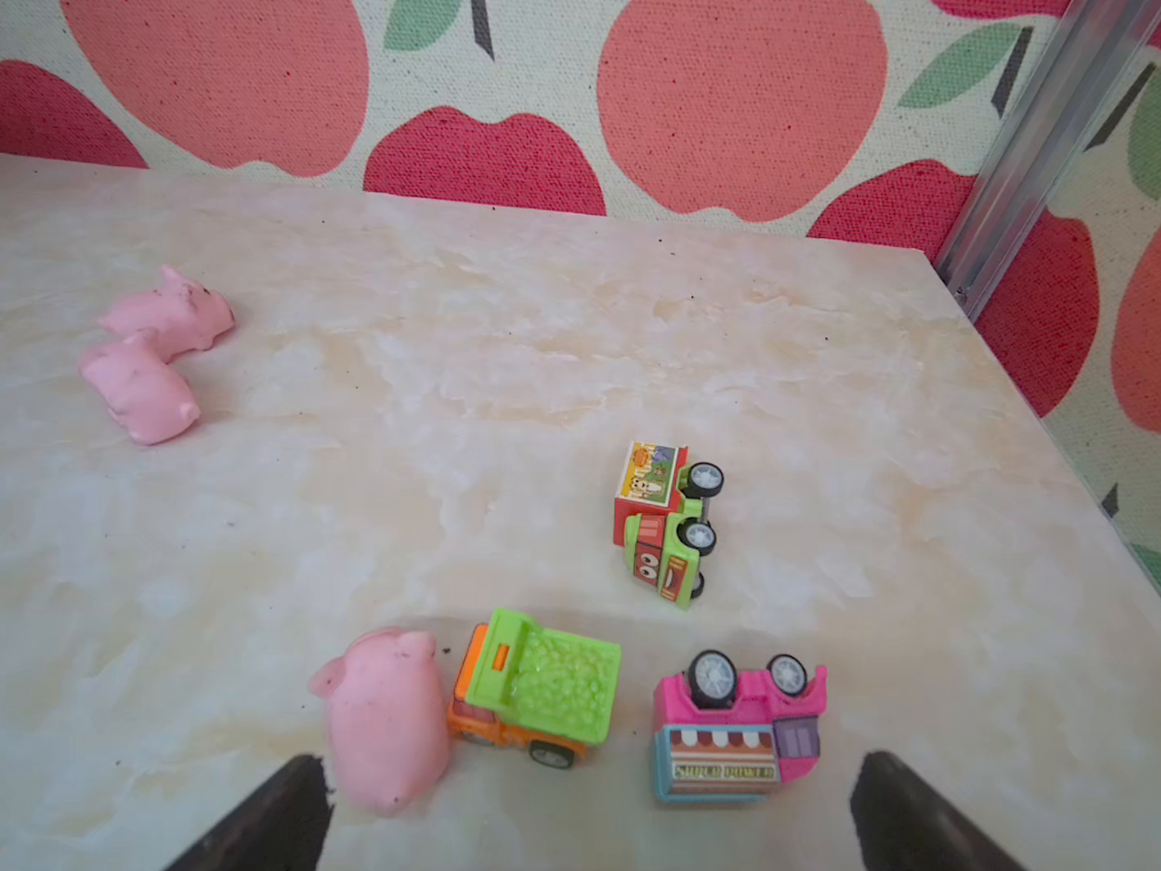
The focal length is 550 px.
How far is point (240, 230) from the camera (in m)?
0.342
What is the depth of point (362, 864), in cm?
14.3
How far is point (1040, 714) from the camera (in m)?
0.182
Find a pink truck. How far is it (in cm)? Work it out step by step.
Position in the image: (732, 722)
Edge pixels: (655, 726), (817, 728)
Apparent size = √((817 − 655)² + (728 − 726)²) = 162 px
Physical size ≈ 4.4 cm
Distance from the camera = focal length × physical size ÷ apparent size = 550 × 4.4 ÷ 162 = 14.9 cm
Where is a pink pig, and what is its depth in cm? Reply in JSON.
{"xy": [383, 691], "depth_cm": 14.6}
